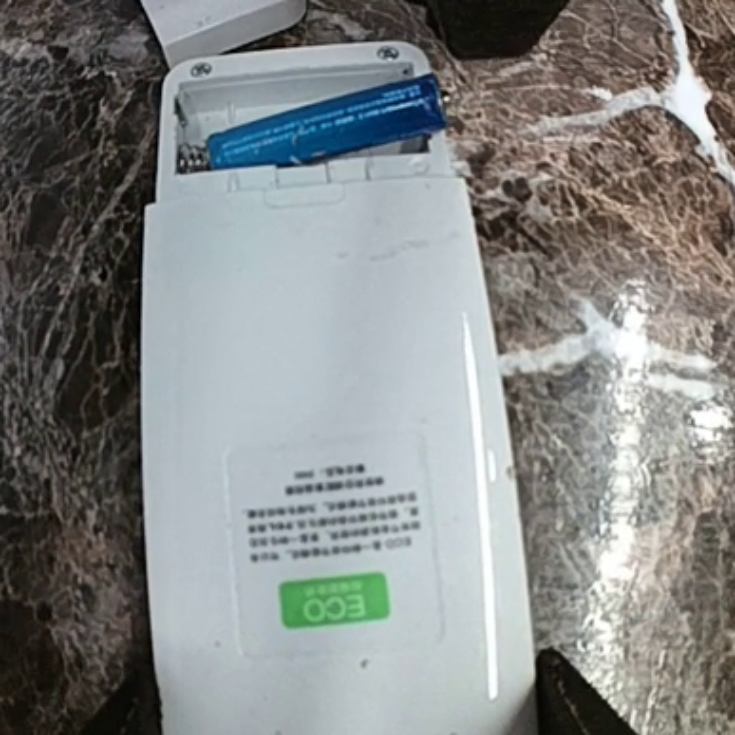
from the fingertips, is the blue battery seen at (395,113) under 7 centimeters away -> No
